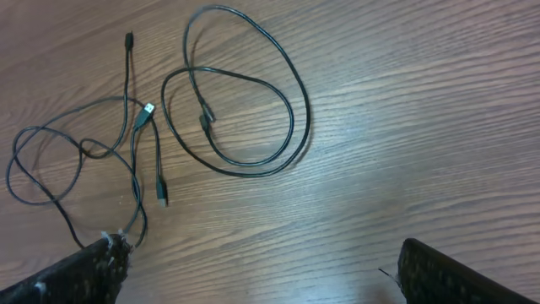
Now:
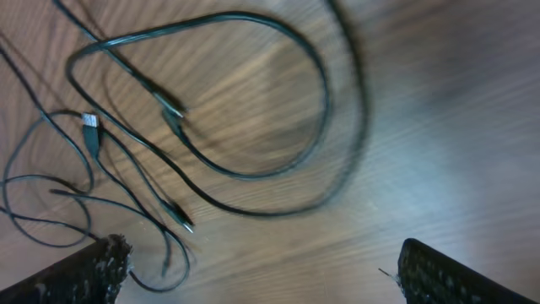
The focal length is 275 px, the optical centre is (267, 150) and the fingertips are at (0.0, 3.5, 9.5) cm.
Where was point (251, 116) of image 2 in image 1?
[248, 132]
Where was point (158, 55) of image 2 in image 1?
[215, 89]
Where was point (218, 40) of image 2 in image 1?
[250, 92]
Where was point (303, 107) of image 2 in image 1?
[277, 134]
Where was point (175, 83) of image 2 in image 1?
[216, 104]
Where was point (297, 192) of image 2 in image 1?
[254, 185]
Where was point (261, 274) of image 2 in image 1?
[195, 260]
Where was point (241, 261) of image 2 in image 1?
[185, 246]
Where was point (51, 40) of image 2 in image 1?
[159, 63]
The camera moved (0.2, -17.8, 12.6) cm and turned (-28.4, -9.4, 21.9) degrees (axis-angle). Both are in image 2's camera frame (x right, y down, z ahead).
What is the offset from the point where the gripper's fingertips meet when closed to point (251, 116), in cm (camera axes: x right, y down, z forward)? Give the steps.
In image 1: (248, 132)
Lens distortion: small
Without the rotation = (248, 132) rotated by (28.4, 9.4, -21.9) degrees = (258, -18)
Parallax in y = -18 − 116 = -134 px
Pixels from centre = -18 − 150 = -168 px
Depth = (focal length × move down − pixels from centre × move ahead) ÷ parallax = (275 × (-17.8) − (-168) × 12.6) ÷ (-134) = (-4895 − (-2116.8)) ÷ (-134) = -2778.2 ÷ (-134) = 20.7 cm
Right of the camera = (x − centre x) × depth ÷ focal length = (251 − 267) × 20.7 ÷ 275 = -1.2 cm
Down from the camera = (y − centre y) × depth ÷ focal length = (116 − 150) × 20.7 ÷ 275 = -2.6 cm
Offset = (right, down, depth) − fingertips = (-1.2, -2.6, 20.7) − (0.0, 3.5, 9.5) = (-1.2, -6.1, 11.2) cm
Would closing now pinch that exact spot? no
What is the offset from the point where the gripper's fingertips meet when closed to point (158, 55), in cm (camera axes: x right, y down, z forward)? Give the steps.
In image 1: (215, 89)
Lens distortion: small
Without the rotation = (215, 89) rotated by (28.4, 9.4, -21.9) degrees = (200, -56)
Parallax in y = -56 − 55 = -111 px
Pixels from centre = -56 − 150 = -206 px
Depth = (focal length × move down − pixels from centre × move ahead) ÷ parallax = (275 × (-17.8) − (-206) × 12.6) ÷ (-111) = (-4895 − (-2595.6)) ÷ (-111) = -2299.4 ÷ (-111) = 20.7 cm
Right of the camera = (x − centre x) × depth ÷ focal length = (158 − 267) × 20.7 ÷ 275 = -8.2 cm
Down from the camera = (y − centre y) × depth ÷ focal length = (55 − 150) × 20.7 ÷ 275 = -7.2 cm
Offset = (right, down, depth) − fingertips = (-8.2, -7.2, 20.7) − (0.0, 3.5, 9.5) = (-8.2, -10.7, 11.2) cm
Would closing now pinch that exact spot? no
